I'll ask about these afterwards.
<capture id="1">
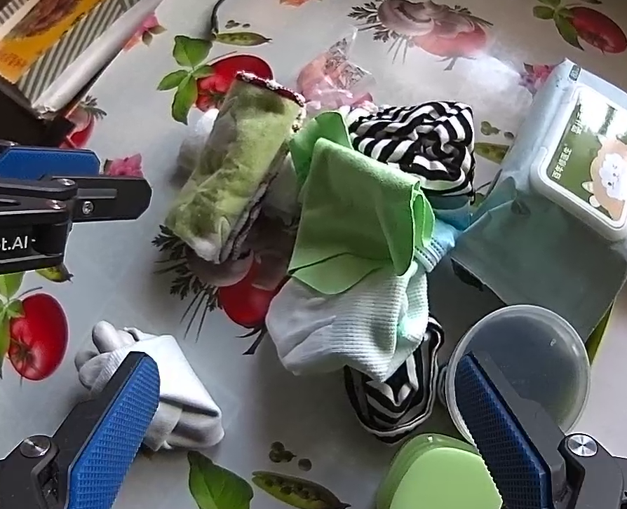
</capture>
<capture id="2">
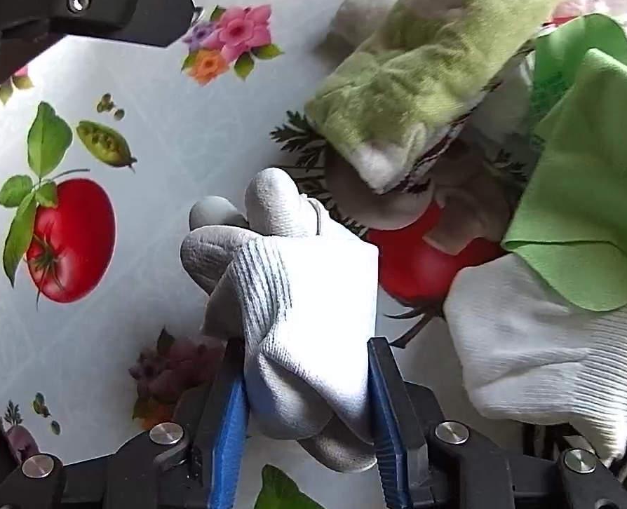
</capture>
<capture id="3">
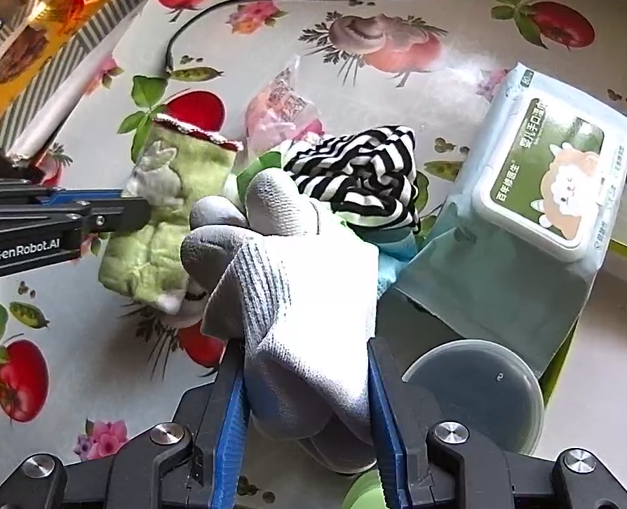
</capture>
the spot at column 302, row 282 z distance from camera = 4 in
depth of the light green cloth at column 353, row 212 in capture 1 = 9 in
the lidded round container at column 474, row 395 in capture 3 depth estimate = 7 in
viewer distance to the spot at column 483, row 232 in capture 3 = 8 in
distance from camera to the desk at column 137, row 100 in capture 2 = 8 in
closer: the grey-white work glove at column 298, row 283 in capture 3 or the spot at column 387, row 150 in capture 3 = the grey-white work glove at column 298, row 283 in capture 3
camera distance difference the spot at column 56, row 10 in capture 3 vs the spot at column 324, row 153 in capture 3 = 10 in
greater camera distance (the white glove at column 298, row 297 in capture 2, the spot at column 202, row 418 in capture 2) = the white glove at column 298, row 297 in capture 2
